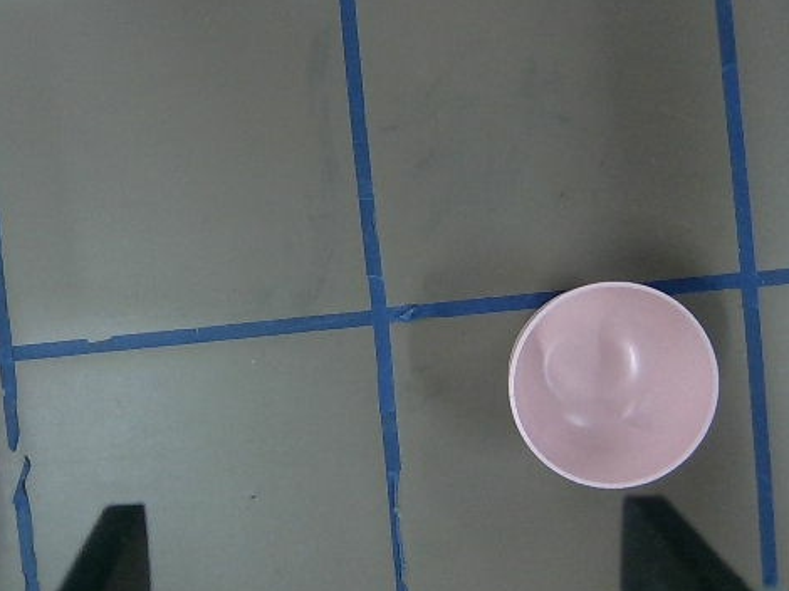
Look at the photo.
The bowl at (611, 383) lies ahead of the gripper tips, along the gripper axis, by 0.33 m.
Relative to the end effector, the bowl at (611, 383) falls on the right.
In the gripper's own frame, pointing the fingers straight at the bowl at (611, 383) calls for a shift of 0.17 m right and 0.07 m down.
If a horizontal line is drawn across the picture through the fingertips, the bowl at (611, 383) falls above it.
